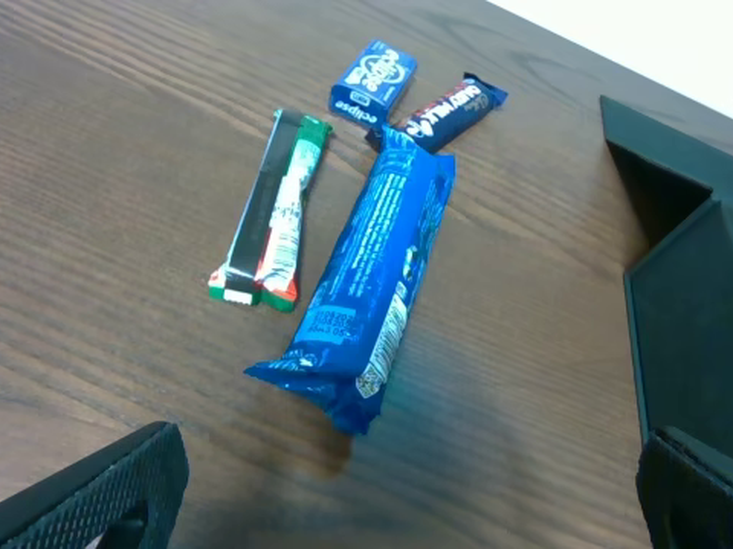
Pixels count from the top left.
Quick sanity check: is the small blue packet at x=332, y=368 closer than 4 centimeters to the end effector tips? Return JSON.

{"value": false}

